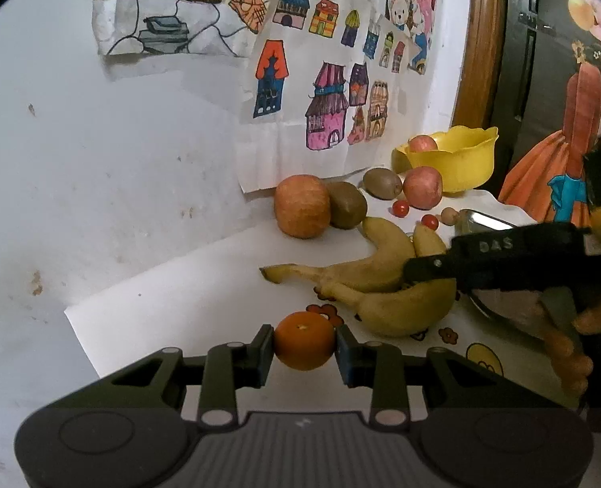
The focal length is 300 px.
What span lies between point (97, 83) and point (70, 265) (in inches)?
5.22

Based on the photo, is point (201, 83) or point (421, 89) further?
point (421, 89)

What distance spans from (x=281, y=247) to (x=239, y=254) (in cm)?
4.4

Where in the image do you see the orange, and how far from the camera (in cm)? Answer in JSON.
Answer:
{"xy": [304, 339], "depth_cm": 12.5}

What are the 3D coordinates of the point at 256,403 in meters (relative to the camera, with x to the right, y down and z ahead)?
(-0.026, 0.091, 0.152)

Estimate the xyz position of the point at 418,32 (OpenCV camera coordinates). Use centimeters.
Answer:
(23.0, -42.5, 44.3)

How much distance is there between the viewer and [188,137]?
0.720 feet

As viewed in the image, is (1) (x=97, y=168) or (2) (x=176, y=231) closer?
(1) (x=97, y=168)

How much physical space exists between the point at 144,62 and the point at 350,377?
227mm

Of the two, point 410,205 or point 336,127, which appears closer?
point 336,127

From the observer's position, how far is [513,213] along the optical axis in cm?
53.0

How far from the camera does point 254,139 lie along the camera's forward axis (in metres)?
0.28

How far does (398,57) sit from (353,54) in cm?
16.9

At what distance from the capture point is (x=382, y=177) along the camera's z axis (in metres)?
0.44

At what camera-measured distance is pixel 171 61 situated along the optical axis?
0.572ft

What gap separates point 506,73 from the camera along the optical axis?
62.9 centimetres

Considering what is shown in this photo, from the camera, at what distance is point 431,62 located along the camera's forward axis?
1.825 feet

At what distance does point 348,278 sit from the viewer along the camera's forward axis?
22.8cm
